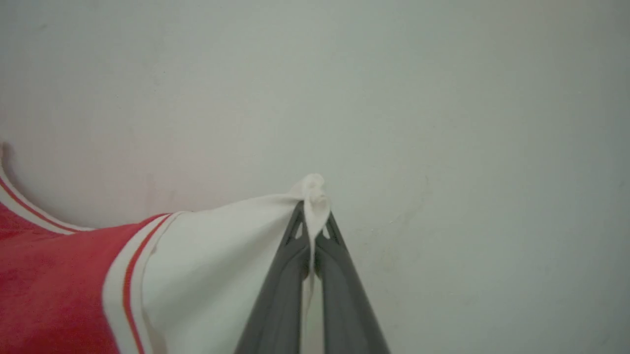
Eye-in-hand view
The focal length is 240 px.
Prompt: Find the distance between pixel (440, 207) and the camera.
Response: The depth is 19.7 centimetres.

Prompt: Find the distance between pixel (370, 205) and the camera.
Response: The depth is 20.0 centimetres.

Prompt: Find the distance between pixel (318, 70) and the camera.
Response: The depth is 17.1 centimetres.

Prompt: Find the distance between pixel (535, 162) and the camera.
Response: The depth is 18.3 centimetres.

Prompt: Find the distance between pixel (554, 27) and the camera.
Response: The depth is 15.7 centimetres.

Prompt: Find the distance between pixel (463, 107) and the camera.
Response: The depth is 17.4 centimetres.

